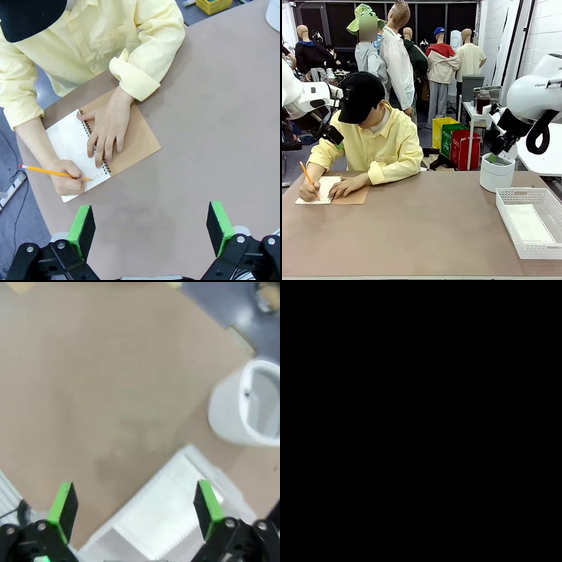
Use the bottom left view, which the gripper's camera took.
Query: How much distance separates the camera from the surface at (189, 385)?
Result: Roughly 0.432 m.
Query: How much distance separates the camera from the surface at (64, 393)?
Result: Roughly 0.416 m.
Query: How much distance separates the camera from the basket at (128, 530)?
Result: Roughly 0.403 m.
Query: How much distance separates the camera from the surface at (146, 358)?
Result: Roughly 0.429 m.
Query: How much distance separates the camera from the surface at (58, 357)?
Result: Roughly 0.419 m.
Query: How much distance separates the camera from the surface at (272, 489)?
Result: Roughly 0.429 m.
